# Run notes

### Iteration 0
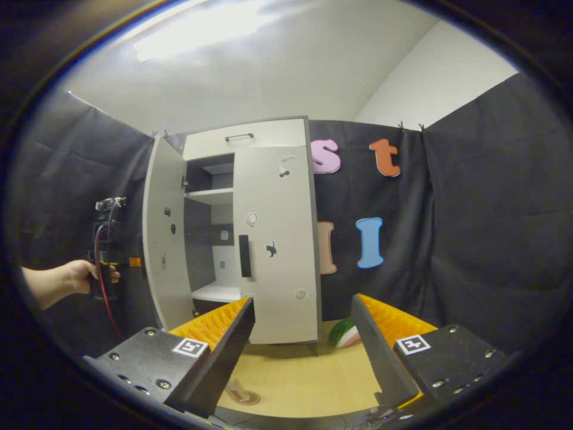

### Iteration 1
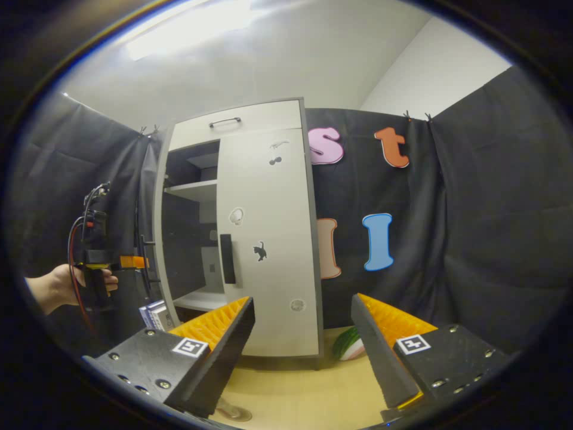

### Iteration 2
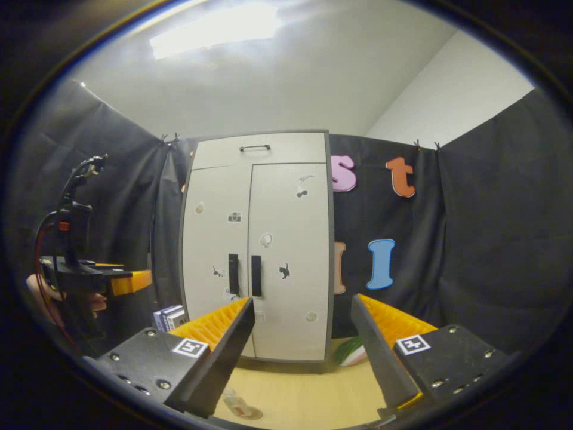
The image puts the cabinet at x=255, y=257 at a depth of 54.8cm.
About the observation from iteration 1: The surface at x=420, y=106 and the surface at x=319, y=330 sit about 166.1cm from each other.
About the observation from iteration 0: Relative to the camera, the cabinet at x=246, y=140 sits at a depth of 67.5cm.
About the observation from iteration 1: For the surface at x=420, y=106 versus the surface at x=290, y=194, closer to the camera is the surface at x=290, y=194.
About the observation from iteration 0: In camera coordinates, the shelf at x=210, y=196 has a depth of 80.4cm.
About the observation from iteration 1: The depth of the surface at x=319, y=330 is 43.9cm.
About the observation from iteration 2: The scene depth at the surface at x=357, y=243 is 98.7cm.
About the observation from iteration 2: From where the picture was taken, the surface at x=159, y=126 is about 214.3cm away.
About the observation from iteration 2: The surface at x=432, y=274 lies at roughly 83.3cm from the camera.
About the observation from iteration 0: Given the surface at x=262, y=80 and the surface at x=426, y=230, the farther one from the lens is the surface at x=262, y=80.
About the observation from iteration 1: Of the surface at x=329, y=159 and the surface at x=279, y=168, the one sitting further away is the surface at x=329, y=159.
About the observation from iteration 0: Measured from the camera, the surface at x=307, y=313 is 55.4cm away.
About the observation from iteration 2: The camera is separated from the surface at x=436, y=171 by 95.0cm.
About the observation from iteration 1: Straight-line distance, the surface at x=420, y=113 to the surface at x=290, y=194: 134.0cm.
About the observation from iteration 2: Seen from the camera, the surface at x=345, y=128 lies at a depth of 249.0cm.
